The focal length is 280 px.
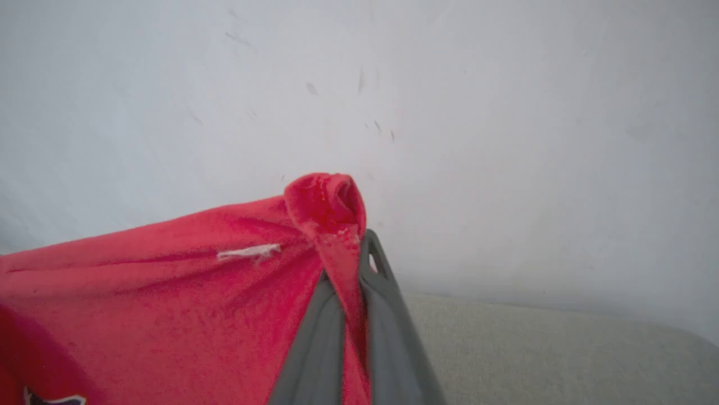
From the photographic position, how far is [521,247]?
40.2 centimetres

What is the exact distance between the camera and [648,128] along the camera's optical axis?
0.272 meters

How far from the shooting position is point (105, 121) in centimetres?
47.5

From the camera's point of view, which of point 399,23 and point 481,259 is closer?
point 399,23

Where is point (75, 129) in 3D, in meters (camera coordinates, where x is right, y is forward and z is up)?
(-0.536, 0.509, 0.141)

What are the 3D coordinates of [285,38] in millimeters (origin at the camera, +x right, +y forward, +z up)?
(-83, 321, 191)

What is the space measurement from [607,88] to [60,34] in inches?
28.65

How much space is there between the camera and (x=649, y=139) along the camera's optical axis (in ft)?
0.912

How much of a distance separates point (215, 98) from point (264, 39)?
4.63 inches

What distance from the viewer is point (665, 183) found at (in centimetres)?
29.8

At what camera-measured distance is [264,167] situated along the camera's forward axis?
438mm

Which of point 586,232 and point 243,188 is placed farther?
point 243,188

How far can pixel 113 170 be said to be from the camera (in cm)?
55.2

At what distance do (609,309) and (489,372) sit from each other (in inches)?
11.86

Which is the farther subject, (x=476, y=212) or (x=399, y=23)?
(x=476, y=212)

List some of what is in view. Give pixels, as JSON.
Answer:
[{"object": "garment", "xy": [169, 292]}, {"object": "small white tag", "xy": [249, 252]}]

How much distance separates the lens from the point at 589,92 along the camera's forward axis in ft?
0.886

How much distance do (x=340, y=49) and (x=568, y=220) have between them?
35.9 centimetres
